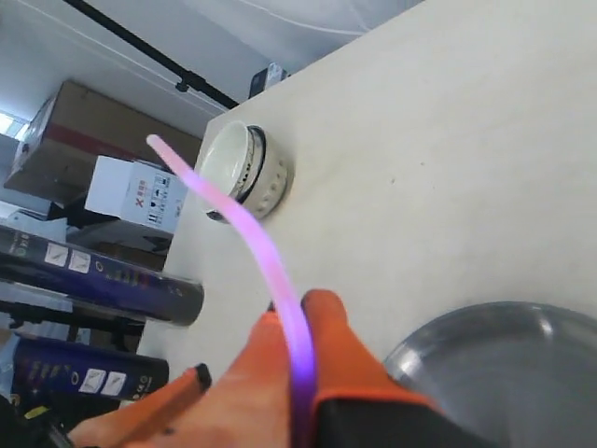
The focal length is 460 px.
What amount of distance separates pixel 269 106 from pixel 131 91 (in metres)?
0.82

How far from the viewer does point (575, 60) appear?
339 mm

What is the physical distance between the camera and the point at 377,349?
37.6cm

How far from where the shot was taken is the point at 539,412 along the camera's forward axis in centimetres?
27.7

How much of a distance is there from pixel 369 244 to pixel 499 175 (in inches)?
4.96

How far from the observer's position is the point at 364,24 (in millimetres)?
662

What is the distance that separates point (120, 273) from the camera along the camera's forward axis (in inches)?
21.03

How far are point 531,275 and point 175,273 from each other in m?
0.50

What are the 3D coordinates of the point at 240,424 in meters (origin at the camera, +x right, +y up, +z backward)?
(-0.008, -0.030, -0.064)

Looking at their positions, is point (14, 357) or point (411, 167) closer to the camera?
point (411, 167)

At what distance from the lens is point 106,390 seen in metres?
0.54

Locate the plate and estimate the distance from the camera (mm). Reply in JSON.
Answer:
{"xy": [509, 368], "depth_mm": 295}

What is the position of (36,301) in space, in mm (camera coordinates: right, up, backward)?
(-618, -230, -1100)

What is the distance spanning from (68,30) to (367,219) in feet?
3.41

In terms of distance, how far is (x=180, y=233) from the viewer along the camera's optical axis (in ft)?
2.36

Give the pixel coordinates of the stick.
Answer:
[244, 224]

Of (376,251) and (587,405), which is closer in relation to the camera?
(587,405)

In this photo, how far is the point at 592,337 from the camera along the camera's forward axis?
0.858 feet

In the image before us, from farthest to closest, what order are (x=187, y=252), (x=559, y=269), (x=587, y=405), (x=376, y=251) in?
(x=187, y=252)
(x=376, y=251)
(x=559, y=269)
(x=587, y=405)
